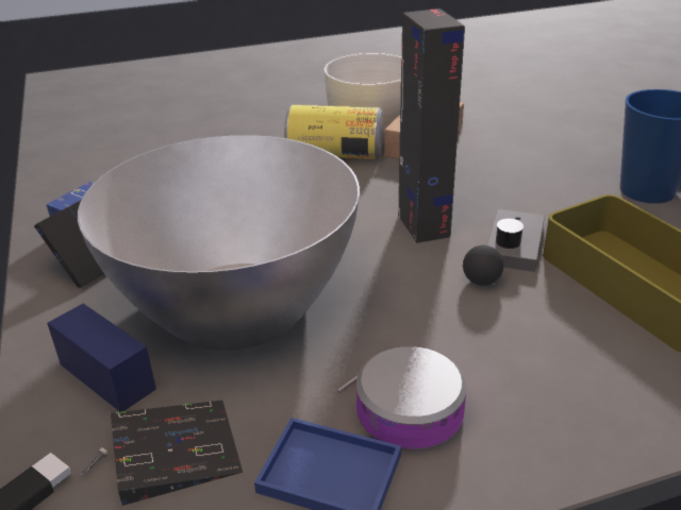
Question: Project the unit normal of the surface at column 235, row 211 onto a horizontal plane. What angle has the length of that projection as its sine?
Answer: roughly 62°

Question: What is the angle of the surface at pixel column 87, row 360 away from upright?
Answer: roughly 1°

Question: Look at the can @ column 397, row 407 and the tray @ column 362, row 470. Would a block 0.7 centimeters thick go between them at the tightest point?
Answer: no

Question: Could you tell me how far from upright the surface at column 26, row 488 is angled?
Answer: roughly 89°

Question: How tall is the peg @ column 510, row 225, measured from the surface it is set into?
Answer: roughly 2.0 centimeters

